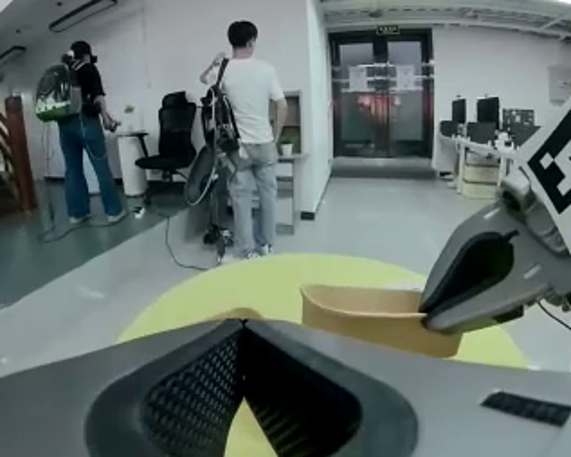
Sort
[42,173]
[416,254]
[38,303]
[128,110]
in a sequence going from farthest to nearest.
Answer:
[42,173], [128,110], [416,254], [38,303]

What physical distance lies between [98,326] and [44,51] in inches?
182.84

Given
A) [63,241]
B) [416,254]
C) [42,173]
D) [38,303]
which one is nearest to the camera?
[38,303]

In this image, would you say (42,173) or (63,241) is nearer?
(63,241)

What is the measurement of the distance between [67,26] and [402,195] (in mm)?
5086

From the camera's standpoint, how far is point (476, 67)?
3.991 meters

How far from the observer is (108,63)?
8.768 feet

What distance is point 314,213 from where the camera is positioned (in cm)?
295.0

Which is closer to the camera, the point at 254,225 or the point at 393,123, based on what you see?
the point at 254,225

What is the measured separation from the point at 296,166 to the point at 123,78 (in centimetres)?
251.7

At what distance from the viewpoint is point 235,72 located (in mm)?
1513

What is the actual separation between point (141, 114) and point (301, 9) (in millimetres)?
2224

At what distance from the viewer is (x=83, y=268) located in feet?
4.512

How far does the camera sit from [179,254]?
2163 mm

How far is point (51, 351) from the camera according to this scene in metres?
1.063

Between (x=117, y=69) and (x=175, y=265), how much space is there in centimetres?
273.0

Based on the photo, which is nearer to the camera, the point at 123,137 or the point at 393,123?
the point at 123,137

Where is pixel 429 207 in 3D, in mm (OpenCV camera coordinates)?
(1802, -218, 3256)

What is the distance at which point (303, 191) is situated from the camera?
9.272 ft

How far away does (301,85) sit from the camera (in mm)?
2404

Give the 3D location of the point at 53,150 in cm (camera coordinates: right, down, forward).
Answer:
(-386.3, -120.2, 342.7)

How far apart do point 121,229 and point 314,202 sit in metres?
1.930

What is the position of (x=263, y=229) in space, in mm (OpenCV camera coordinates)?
(-162, 9, 2052)
